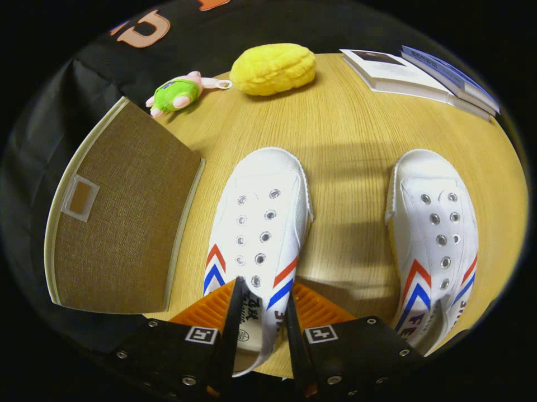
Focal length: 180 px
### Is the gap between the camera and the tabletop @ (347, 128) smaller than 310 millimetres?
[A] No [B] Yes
B

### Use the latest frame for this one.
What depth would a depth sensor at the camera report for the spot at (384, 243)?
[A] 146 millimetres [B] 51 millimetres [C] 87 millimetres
A

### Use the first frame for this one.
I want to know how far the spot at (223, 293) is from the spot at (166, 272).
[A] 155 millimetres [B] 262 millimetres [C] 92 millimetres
A

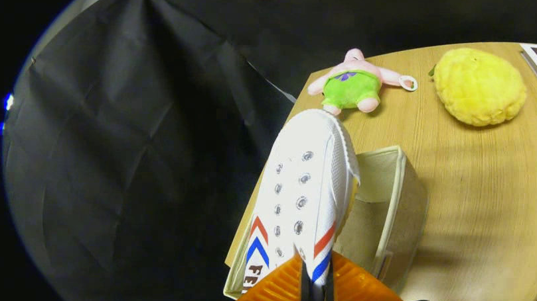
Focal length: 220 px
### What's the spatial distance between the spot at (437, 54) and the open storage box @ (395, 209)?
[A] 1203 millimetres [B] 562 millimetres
B

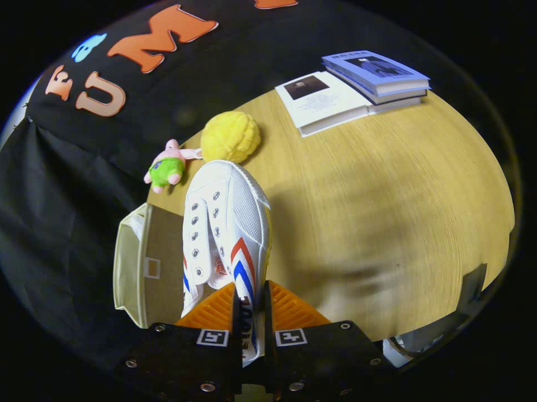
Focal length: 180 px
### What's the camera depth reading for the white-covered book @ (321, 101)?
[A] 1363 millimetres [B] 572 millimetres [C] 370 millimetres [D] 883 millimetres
C

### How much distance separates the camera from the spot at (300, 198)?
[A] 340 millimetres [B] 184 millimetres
A

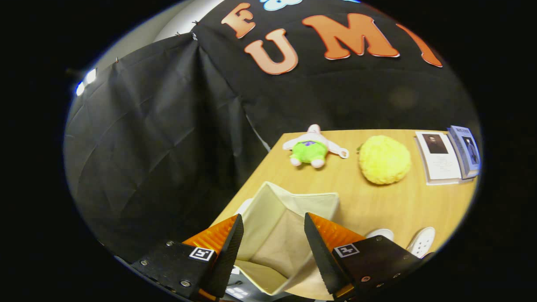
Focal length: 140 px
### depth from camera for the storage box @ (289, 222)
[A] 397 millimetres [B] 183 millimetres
A

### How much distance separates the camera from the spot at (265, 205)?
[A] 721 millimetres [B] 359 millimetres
B

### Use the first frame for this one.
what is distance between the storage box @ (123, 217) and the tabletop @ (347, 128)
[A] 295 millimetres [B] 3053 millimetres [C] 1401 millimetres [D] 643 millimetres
A

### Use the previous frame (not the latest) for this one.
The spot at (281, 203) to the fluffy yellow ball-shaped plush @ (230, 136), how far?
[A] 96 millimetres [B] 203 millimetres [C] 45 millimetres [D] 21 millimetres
B

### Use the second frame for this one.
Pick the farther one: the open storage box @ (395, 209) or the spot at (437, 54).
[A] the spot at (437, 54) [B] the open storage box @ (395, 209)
A

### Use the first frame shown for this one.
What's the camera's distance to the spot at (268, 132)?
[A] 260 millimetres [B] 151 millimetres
A

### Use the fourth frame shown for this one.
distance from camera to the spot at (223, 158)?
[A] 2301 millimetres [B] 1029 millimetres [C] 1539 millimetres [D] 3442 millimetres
B

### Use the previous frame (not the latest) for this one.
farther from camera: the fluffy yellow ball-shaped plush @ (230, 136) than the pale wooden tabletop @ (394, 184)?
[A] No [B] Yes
B

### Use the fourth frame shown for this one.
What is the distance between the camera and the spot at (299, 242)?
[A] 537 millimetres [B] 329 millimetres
B

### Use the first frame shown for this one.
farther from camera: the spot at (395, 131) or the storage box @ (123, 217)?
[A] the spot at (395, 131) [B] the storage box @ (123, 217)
A

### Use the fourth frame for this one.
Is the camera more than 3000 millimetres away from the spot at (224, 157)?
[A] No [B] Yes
A

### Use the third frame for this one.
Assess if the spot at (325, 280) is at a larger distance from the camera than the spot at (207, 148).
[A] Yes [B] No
B

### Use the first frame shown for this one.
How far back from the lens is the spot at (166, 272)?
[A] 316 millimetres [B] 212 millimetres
B

